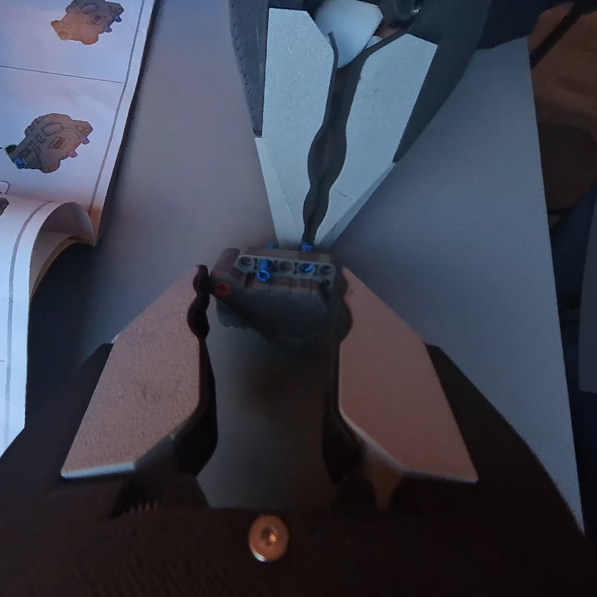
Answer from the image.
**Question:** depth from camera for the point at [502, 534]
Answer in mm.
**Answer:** 56 mm

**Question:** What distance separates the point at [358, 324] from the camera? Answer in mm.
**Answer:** 101 mm

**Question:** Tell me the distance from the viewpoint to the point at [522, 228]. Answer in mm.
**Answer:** 214 mm

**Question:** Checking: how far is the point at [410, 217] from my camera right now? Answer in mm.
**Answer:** 200 mm

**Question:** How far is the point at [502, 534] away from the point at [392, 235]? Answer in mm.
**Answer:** 157 mm

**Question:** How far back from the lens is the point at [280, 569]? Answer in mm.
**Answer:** 46 mm

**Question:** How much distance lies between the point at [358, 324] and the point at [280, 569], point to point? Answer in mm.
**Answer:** 65 mm

